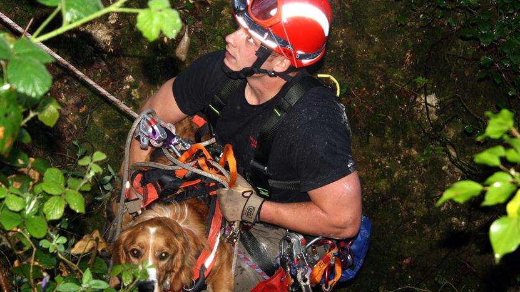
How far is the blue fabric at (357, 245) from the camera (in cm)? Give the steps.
Edges: (365, 215), (342, 283)
True size ≈ 19.0 cm
Size in pixels = √((365 − 342)² + (283 − 215)²) = 72 px
Focal length ≈ 910 px
Depth = focal length × true size / size in pixels = 910 × 19.0 / 72 = 240.1 cm
